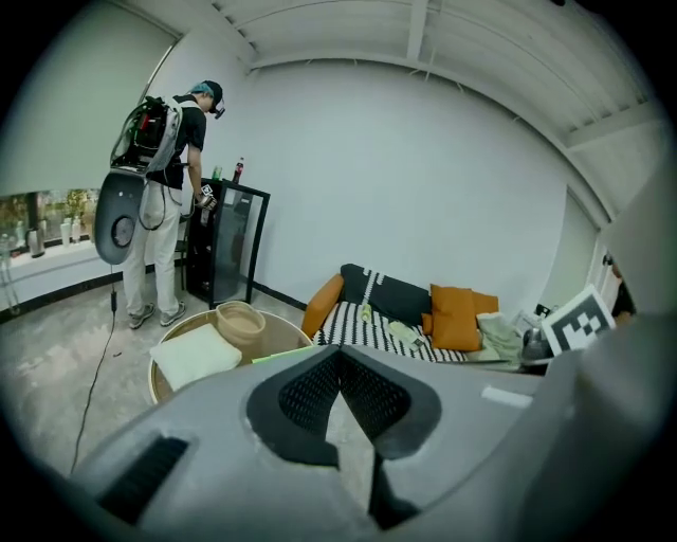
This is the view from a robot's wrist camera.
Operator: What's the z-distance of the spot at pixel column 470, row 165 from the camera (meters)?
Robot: about 1.020 meters
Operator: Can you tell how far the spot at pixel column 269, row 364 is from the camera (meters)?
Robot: about 0.069 meters
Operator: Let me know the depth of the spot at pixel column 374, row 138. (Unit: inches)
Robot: about 45.0 inches
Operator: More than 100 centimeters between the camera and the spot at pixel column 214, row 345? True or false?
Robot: false
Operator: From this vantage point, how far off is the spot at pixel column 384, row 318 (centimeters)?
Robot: about 119.0 centimeters
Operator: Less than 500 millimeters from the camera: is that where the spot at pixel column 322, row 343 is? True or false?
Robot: false
